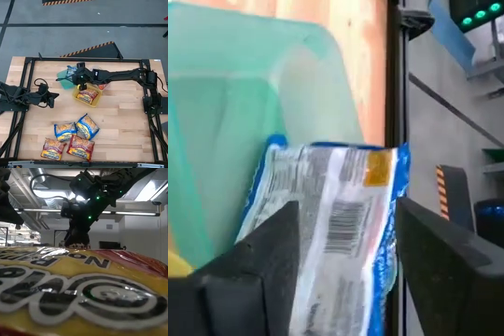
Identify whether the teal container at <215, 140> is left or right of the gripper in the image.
left
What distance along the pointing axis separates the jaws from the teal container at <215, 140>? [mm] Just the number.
107
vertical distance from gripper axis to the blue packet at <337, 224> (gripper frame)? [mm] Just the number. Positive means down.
+32
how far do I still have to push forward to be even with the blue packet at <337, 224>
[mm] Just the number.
51
